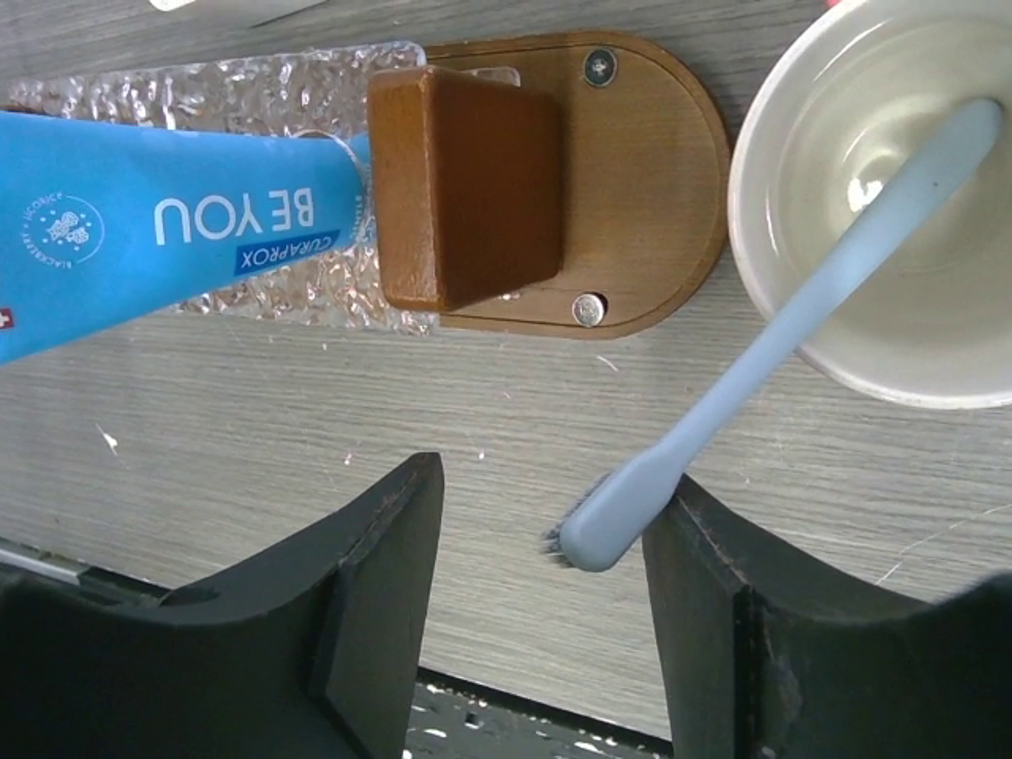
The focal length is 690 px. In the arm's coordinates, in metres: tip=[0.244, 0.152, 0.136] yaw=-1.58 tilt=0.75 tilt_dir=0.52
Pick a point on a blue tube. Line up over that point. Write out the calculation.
Blue tube: at (76, 222)
Spot straight below the gripper: (681, 361)
Error right in the picture: about -0.074 m
Error up in the picture: about 0.053 m
Picture right, in the arm's axes = (cos(yaw), sin(yaw)) = (cos(-1.58), sin(-1.58)) = (-0.009, -1.000)
Picture up, in the arm's axes = (-sin(yaw), cos(yaw)) = (1.000, -0.009)
Move = error right * picture right + error up * picture up = -0.074 * (-0.009, -1.000) + 0.053 * (1.000, -0.009) = (0.054, 0.074) m
Goal = tip + move = (0.244, 0.152) + (0.054, 0.074) = (0.298, 0.226) m
Distance to move = sqrt(0.054^2 + 0.074^2) = 0.092 m
Already lined up (within 0.02 m)? 0.092 >= 0.02, so no
